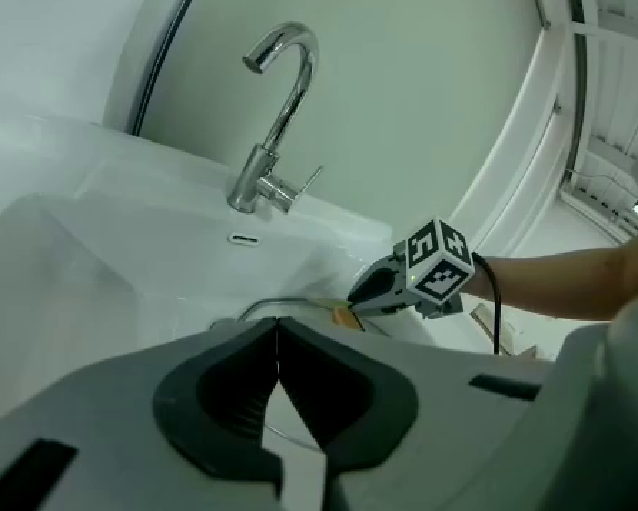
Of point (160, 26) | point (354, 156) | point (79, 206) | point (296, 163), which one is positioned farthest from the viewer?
point (354, 156)

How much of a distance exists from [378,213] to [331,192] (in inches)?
11.18

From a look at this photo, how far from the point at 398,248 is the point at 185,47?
545mm

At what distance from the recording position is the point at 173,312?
0.274 meters

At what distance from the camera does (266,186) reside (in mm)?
305

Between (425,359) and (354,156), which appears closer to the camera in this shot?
(425,359)

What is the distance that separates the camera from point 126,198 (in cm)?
18.7

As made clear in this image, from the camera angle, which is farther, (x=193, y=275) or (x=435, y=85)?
(x=435, y=85)

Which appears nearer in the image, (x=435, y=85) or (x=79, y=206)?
(x=79, y=206)

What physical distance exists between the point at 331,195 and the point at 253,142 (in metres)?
0.315

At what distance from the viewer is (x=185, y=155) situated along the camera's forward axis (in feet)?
0.924

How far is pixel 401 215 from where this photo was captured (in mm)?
973

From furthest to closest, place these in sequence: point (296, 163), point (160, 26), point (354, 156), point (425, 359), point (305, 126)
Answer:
1. point (354, 156)
2. point (296, 163)
3. point (305, 126)
4. point (160, 26)
5. point (425, 359)

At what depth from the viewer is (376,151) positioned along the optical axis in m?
0.667

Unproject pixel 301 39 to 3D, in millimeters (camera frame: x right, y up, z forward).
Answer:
(-6, 212, 151)

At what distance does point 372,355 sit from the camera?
0.264ft

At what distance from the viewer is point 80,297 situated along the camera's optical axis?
166 mm

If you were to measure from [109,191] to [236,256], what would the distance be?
8.05 inches

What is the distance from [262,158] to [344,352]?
0.288m

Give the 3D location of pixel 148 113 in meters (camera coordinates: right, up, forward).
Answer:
(-0.342, 0.283, 0.290)

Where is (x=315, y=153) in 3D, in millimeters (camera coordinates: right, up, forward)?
(-2, 281, 563)

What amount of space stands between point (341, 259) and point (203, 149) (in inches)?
15.70

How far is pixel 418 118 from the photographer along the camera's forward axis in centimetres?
66.4
